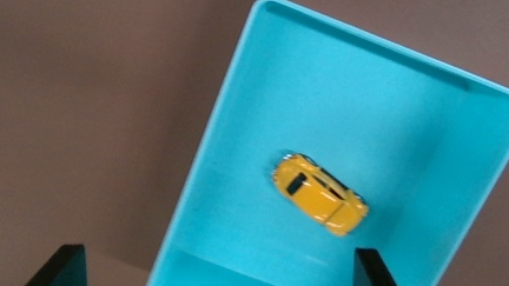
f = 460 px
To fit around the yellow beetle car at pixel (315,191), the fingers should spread 0.046m.
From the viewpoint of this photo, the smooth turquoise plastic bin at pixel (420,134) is 0.468m away.
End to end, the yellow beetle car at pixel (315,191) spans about 0.102m.
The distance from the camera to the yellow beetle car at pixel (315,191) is 0.459m.
